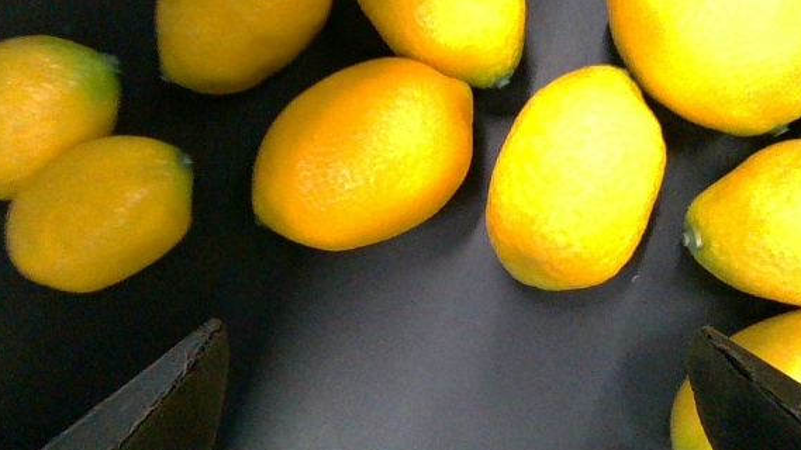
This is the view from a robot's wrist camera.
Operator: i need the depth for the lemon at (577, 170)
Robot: 166 mm
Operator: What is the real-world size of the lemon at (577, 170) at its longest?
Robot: 75 mm
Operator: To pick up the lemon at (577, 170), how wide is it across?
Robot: 50 mm
